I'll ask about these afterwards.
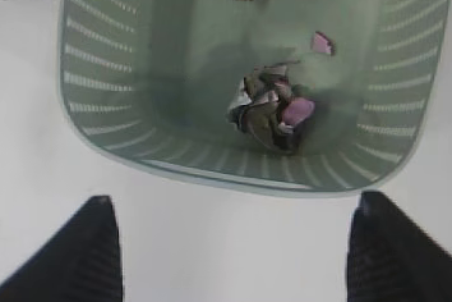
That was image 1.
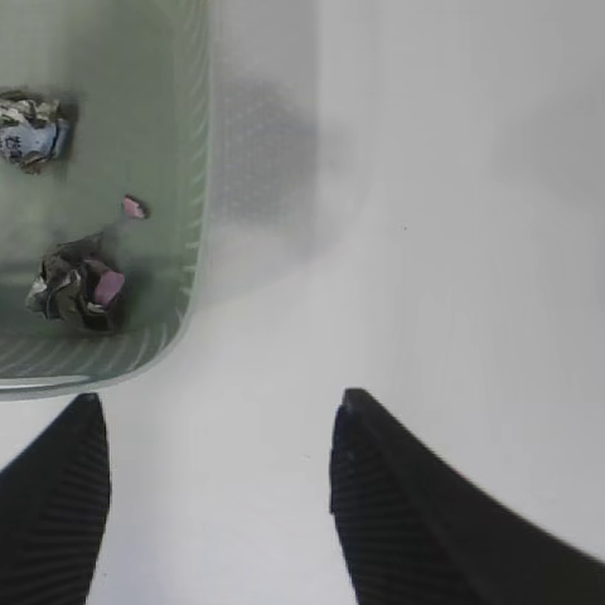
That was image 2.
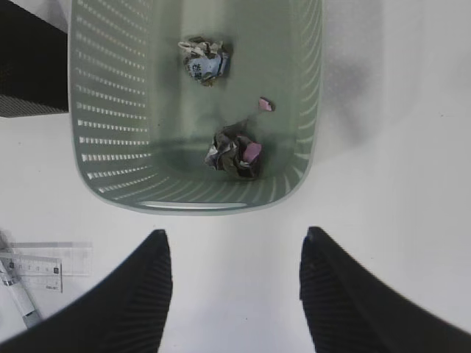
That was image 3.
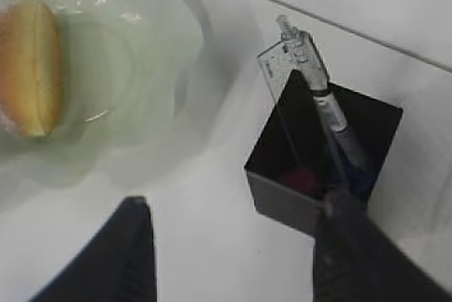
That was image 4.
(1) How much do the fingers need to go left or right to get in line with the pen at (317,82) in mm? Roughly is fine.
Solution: Right by 56 millimetres.
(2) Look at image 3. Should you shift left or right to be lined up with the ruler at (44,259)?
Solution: Left.
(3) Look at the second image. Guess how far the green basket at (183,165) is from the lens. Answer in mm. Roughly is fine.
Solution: 301 millimetres.
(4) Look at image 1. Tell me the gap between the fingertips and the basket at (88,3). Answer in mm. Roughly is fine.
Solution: 184 millimetres.
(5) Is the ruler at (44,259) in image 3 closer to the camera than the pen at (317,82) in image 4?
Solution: Yes.
